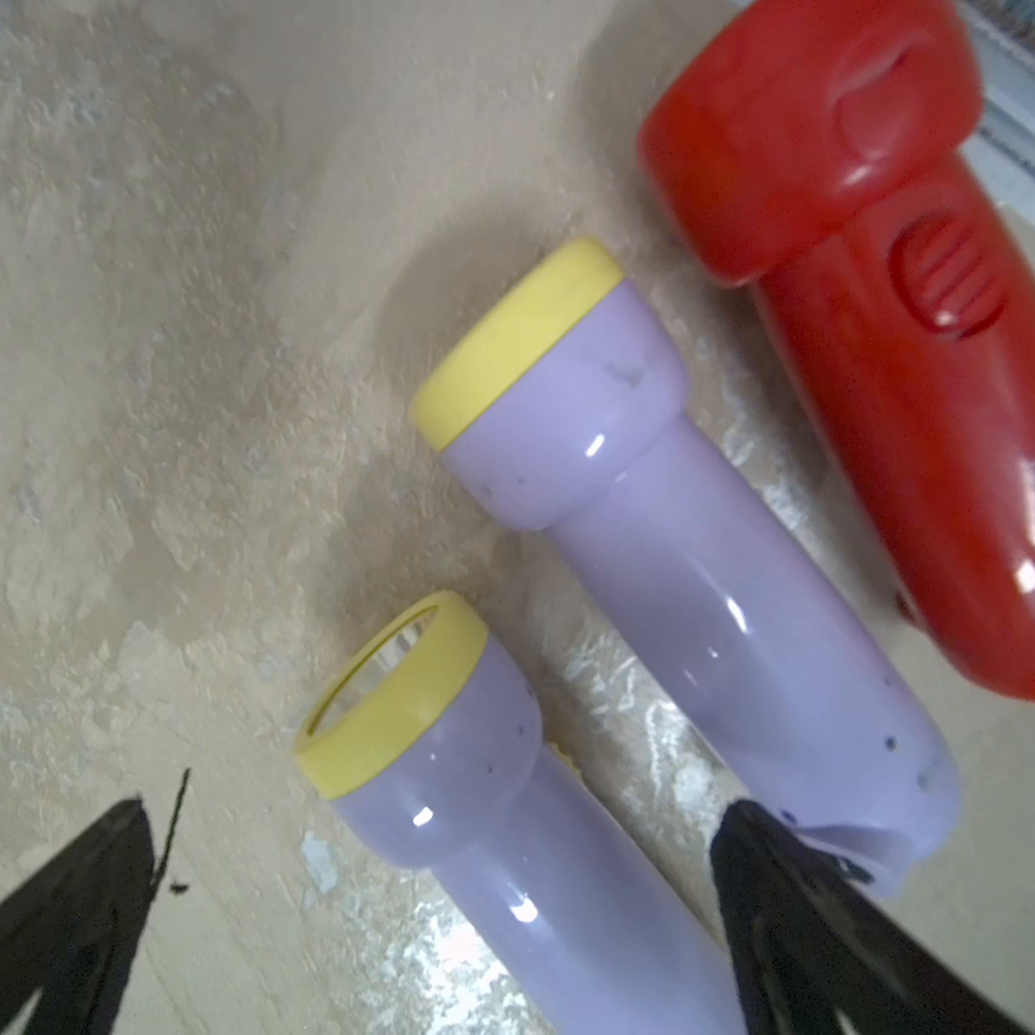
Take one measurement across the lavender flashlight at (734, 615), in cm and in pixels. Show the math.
Physical size ≈ 12.1 cm
Edges: (489, 313), (928, 853)
Size in the image = √((928 − 489)² + (853 − 313)²) = 696 px
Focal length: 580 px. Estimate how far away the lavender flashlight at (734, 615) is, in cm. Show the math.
Depth = focal length × physical size / size in the image = 580 × 12.1 / 696 = 10.1 cm
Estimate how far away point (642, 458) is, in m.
0.102
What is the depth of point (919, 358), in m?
0.094
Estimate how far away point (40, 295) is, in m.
0.147
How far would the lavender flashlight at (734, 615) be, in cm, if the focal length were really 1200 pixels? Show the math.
Depth = focal length × physical size / size in the image = 1200 × 12.1 / 696 = 20.9 cm
